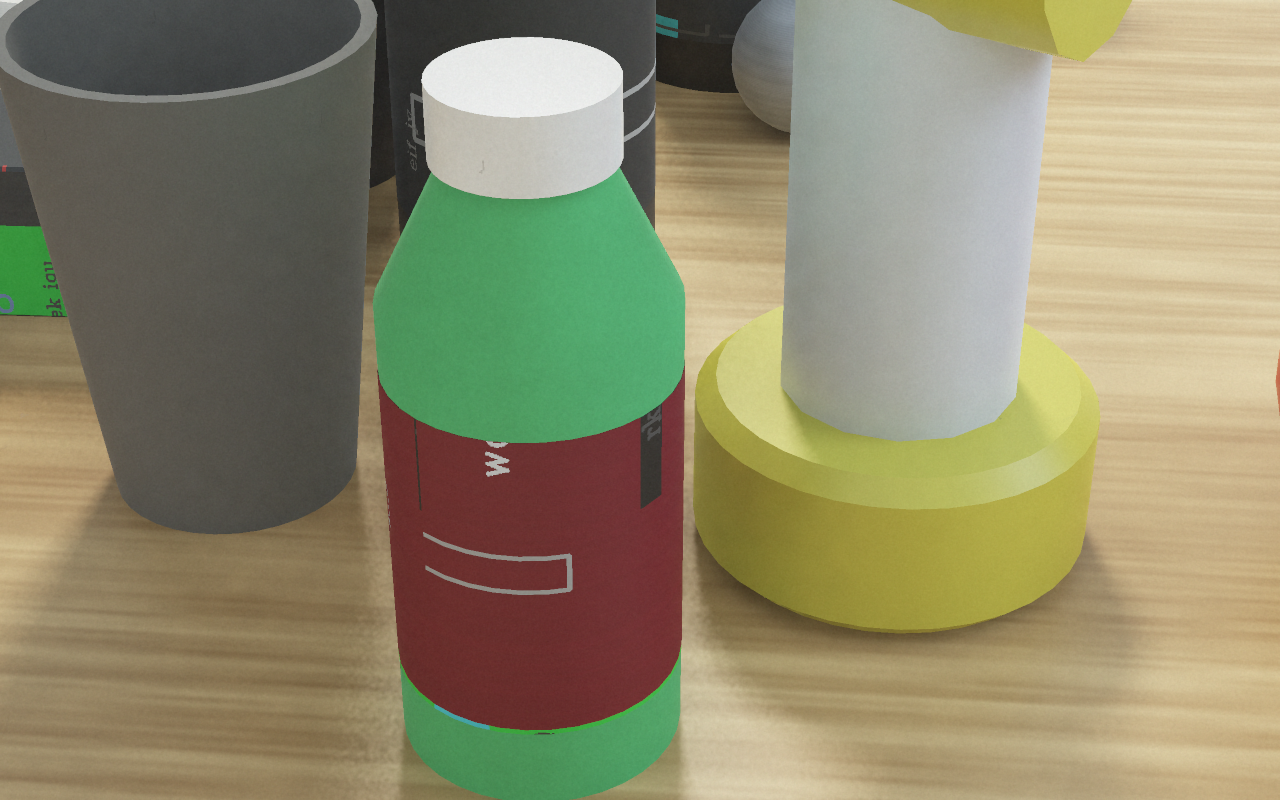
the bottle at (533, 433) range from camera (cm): 32.4
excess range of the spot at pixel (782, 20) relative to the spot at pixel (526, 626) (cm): 22.4
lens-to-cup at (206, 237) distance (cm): 38.6
